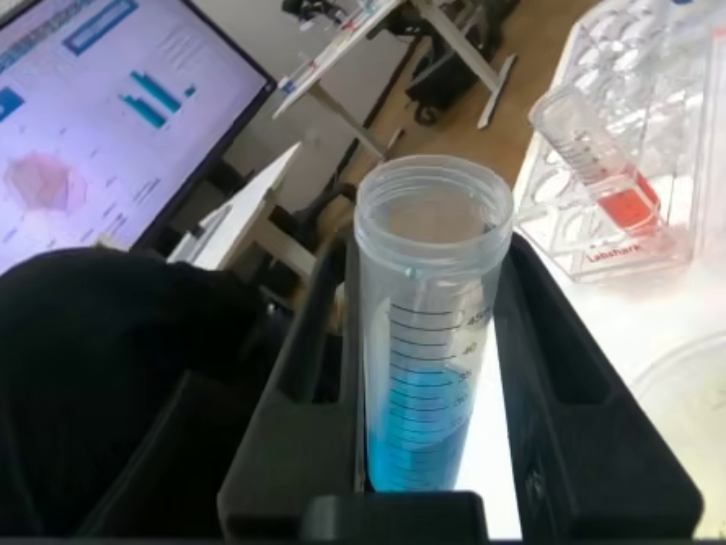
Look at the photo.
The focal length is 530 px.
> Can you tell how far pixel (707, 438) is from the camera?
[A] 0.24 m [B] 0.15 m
A
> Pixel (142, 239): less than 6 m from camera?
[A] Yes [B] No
A
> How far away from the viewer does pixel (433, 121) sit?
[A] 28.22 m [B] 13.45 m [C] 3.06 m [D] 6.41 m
C
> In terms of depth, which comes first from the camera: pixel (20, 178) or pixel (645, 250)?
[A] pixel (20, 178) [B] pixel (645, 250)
B
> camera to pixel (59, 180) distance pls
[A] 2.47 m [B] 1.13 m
A
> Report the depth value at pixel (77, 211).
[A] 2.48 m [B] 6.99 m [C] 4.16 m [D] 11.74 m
A
